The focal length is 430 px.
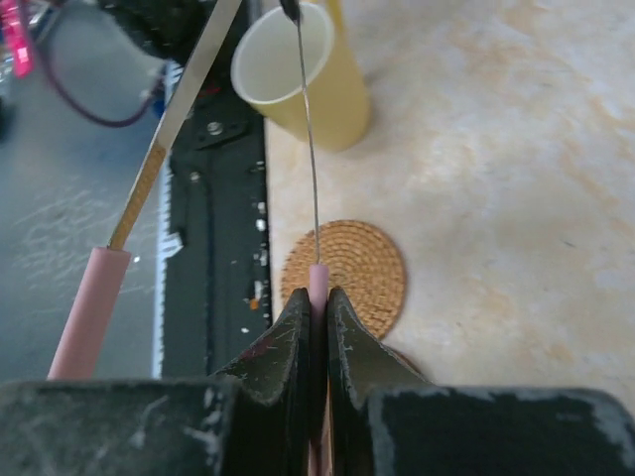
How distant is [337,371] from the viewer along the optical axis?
0.084 metres

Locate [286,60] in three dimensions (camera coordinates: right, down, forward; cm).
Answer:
(-2.4, -13.9, 33.7)

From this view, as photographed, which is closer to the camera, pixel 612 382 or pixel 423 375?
pixel 612 382

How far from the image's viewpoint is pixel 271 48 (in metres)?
0.328

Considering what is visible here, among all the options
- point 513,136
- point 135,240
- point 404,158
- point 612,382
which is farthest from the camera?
point 135,240

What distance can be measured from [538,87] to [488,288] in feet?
0.510

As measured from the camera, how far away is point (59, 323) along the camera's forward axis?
0.485 metres

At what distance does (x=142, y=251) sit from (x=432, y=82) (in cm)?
32.9

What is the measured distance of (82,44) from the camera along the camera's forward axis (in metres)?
0.641

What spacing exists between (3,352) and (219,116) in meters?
0.385

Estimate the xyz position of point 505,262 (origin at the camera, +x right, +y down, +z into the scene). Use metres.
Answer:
(0.130, 0.017, 0.291)

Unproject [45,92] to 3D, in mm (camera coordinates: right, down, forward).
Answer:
(-407, -217, 652)

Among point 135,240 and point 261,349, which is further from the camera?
point 135,240

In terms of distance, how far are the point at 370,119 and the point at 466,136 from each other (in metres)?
0.086

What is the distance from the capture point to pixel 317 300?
127 millimetres

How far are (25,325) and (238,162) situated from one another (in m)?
0.331

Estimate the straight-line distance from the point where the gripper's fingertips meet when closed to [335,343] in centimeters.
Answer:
5.2

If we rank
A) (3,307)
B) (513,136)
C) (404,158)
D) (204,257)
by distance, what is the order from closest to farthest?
(513,136)
(404,158)
(204,257)
(3,307)

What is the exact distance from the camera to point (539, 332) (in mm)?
270

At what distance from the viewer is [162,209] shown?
458 mm

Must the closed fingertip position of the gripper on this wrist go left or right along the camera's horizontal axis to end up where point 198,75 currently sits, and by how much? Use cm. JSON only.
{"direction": "left", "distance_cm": 4.2}

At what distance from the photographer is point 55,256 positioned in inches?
20.59

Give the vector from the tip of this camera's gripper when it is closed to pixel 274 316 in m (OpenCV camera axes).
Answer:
(-0.038, 0.045, 0.217)

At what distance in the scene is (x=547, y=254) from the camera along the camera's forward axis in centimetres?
28.0

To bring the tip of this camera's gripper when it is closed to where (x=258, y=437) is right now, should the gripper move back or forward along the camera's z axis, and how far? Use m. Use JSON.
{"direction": "back", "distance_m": 0.109}

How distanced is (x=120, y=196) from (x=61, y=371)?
413mm
